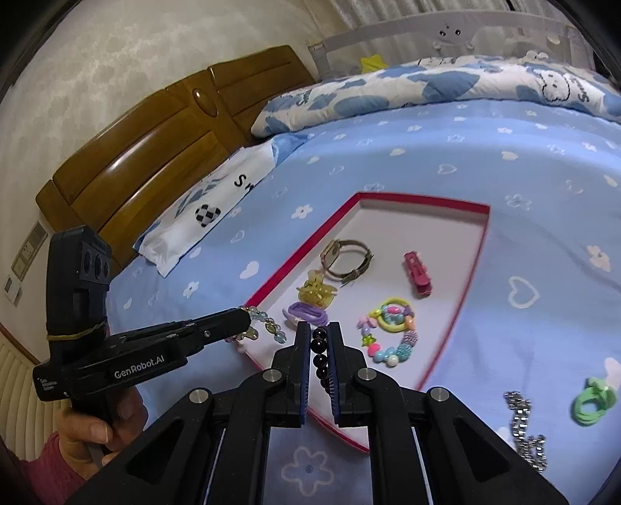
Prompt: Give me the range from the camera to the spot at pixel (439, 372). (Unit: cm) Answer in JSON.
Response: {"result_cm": 16.2}

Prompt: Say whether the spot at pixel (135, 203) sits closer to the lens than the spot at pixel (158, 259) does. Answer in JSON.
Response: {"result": false}

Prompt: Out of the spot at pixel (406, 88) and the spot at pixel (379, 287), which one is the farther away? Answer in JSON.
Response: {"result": "spot at pixel (406, 88)"}

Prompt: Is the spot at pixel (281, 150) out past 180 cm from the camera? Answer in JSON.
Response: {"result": false}

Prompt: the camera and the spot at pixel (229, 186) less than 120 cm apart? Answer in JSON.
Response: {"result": true}

